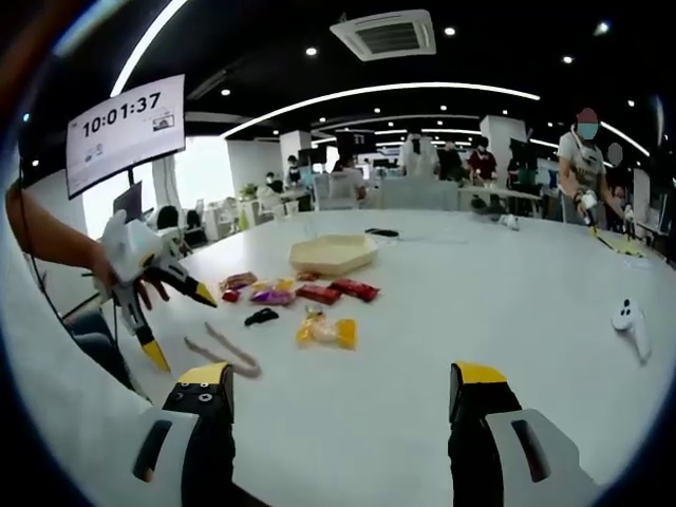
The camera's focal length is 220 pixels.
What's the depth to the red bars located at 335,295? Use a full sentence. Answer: The estimated depth of the red bars located at 335,295 from the camera is 0.356 meters.
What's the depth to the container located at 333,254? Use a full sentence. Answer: The estimated depth of the container located at 333,254 from the camera is 0.559 meters.
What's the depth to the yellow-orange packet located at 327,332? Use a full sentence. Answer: The estimated depth of the yellow-orange packet located at 327,332 from the camera is 0.267 meters.
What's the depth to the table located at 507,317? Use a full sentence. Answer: The estimated depth of the table located at 507,317 from the camera is 0.255 meters.
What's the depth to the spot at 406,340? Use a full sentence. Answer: The estimated depth of the spot at 406,340 from the camera is 0.255 meters.
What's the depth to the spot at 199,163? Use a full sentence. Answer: The estimated depth of the spot at 199,163 from the camera is 4.103 meters.
